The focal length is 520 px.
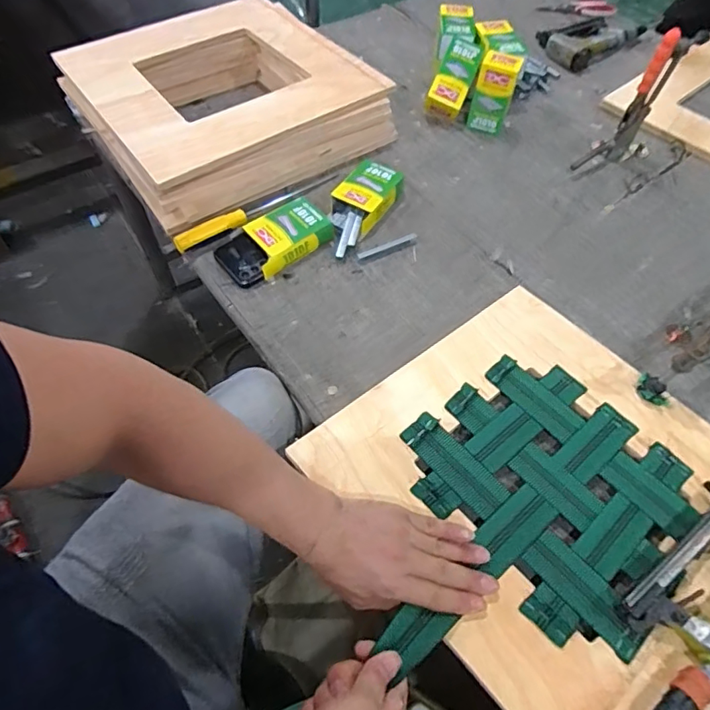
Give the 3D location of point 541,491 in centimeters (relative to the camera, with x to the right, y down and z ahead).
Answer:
(20.3, 14.9, 56.3)

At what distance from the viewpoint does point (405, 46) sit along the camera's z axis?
3.791ft

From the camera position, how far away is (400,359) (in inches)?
25.97

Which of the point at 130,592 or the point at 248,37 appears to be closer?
the point at 130,592

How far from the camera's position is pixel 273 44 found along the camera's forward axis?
93.8cm

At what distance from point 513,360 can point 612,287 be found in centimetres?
22.9

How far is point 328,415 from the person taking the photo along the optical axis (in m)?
0.614

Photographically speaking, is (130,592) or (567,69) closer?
(130,592)

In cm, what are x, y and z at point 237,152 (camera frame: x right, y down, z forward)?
(-17.4, -29.9, 76.5)

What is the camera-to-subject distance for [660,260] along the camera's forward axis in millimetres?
794

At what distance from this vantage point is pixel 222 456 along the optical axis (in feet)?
1.355

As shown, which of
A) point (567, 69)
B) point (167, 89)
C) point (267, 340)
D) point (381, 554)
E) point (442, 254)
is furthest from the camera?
point (567, 69)

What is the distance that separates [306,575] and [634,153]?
981mm

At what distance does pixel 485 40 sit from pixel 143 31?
620 millimetres

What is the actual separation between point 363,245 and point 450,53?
0.439 meters

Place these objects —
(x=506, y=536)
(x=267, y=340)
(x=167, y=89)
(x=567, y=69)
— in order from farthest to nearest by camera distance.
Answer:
(x=567, y=69) → (x=167, y=89) → (x=267, y=340) → (x=506, y=536)

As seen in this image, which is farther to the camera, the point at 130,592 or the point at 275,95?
the point at 275,95

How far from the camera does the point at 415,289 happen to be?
2.416ft

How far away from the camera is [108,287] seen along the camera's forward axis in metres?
1.444

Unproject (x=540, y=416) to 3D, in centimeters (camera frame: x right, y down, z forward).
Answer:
(21.9, 7.2, 61.1)

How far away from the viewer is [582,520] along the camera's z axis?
1.784ft

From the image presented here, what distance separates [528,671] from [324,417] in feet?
1.058

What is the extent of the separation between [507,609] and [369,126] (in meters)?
0.750
